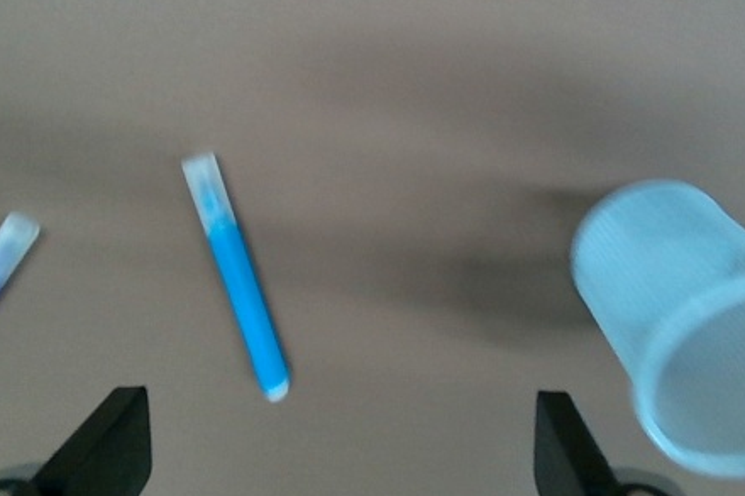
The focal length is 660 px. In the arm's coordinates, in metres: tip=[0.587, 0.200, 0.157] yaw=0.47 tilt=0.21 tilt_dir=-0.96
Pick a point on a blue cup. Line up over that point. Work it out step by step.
Blue cup: at (678, 259)
Spot straight below the gripper: (356, 184)
Gap right in the picture ≈ 0.127 m
Gap up in the picture ≈ -0.010 m
Picture right, in the arm's axes = (cos(yaw), sin(yaw)) = (cos(0.47), sin(0.47)) = (0.892, 0.453)
Picture up, in the arm's axes = (-sin(yaw), cos(yaw)) = (-0.453, 0.892)
Move = gap right × picture right + gap up × picture up = 0.127 × (0.892, 0.453) + (-0.010) × (-0.453, 0.892) = (0.118, 0.049) m
Target = tip + move = (0.587, 0.200) + (0.118, 0.049) = (0.705, 0.249) m
Length of the move = √(0.118² + 0.049²) = 0.128 m
Lined up already (within 0.02 m)? 0.128 ≥ 0.02, so no
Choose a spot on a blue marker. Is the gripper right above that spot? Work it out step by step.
Blue marker: at (19, 232)
Spot straight below the gripper: (356, 184)
Gap right in the picture ≈ -0.163 m
Gap up in the picture ≈ -0.019 m
Picture right, in the arm's axes = (cos(yaw), sin(yaw)) = (cos(0.47), sin(0.47)) = (0.892, 0.453)
Picture up, in the arm's axes = (-sin(yaw), cos(yaw)) = (-0.453, 0.892)
Move = gap right × picture right + gap up × picture up = -0.163 × (0.892, 0.453) + (-0.019) × (-0.453, 0.892) = (-0.137, -0.091) m
Target = tip + move = (0.587, 0.200) + (-0.137, -0.091) = (0.450, 0.109) m
Length of the move = √((-0.137)² + (-0.091)²) = 0.164 m
Lined up (within 0.02 m)? 0.164 ≥ 0.02, so no
